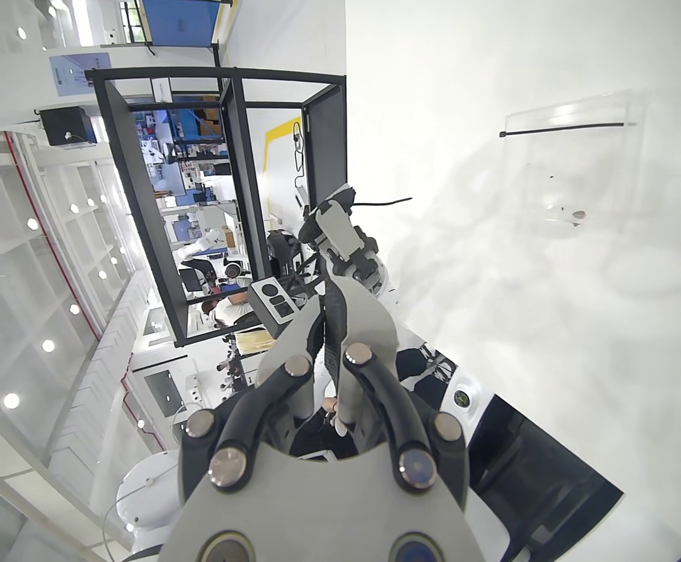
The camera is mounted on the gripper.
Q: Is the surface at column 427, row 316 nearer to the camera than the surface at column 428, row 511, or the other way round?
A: the surface at column 428, row 511
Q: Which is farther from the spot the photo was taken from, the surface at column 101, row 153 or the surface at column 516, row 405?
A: the surface at column 101, row 153
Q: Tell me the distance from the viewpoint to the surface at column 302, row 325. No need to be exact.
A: about 10 centimeters
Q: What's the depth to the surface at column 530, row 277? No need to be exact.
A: about 27 centimeters
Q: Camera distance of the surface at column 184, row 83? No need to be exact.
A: about 294 centimeters
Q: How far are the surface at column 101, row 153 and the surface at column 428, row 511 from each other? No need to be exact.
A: about 519 centimeters
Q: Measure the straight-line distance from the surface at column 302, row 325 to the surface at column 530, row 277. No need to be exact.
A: about 29 centimeters
